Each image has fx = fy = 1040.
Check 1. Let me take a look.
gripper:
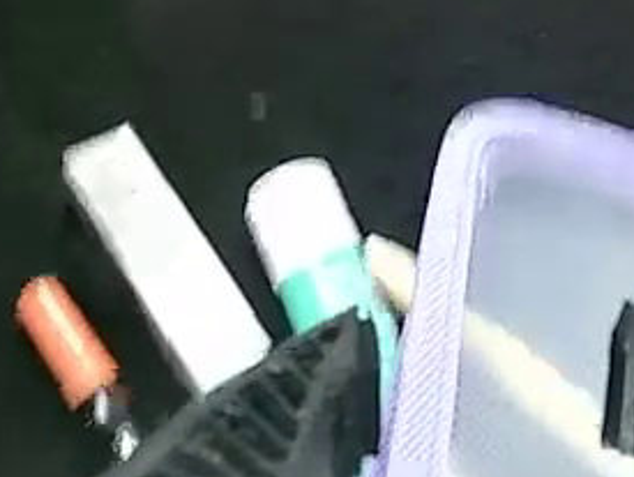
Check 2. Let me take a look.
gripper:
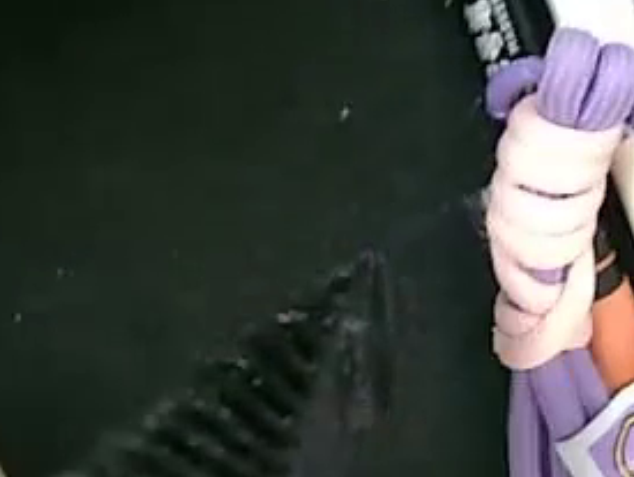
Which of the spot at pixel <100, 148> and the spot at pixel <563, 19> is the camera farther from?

the spot at pixel <100, 148>

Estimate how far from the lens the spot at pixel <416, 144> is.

about 16.2 centimetres

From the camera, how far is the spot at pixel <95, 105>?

about 16.7 centimetres

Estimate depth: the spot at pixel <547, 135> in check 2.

about 13.3 centimetres

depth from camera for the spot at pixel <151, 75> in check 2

about 16.4 centimetres

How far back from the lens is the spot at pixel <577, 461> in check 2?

about 15.8 centimetres

